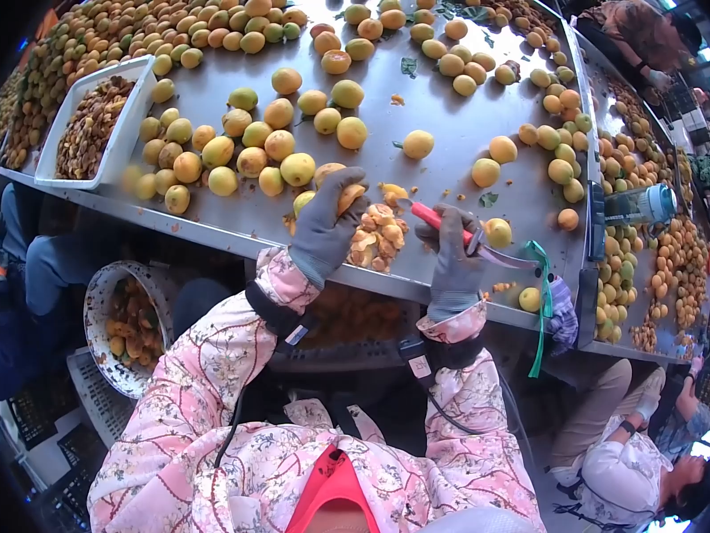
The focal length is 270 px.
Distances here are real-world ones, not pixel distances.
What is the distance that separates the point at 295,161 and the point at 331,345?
44.4 centimetres

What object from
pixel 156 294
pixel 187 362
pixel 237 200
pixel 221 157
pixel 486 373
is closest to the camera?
pixel 187 362

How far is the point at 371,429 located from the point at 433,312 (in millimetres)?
249

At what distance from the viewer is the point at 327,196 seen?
276 mm

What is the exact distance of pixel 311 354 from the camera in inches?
23.67

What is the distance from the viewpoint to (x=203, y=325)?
27.6 cm

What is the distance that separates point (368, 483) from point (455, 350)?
177 mm

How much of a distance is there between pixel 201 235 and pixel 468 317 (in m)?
0.358

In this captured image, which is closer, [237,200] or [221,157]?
[221,157]

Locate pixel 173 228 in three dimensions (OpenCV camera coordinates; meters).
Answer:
(-0.271, -0.057, 0.337)

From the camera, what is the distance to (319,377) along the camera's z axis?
832mm

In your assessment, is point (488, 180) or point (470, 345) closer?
point (470, 345)

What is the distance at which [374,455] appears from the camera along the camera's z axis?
257 mm

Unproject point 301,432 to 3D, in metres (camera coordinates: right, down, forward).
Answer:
(-0.068, 0.199, 0.282)

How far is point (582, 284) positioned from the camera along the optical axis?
38.4cm

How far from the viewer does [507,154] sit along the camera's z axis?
0.389 meters

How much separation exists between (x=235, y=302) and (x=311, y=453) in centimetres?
18.5

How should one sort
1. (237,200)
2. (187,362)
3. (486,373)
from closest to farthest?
(187,362), (486,373), (237,200)

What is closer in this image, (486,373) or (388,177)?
(486,373)

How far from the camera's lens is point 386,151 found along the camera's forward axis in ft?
1.361

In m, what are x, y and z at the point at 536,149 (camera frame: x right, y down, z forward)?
(0.381, -0.253, 0.447)

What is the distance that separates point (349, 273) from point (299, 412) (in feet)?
0.807

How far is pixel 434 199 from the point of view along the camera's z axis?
42.1 centimetres
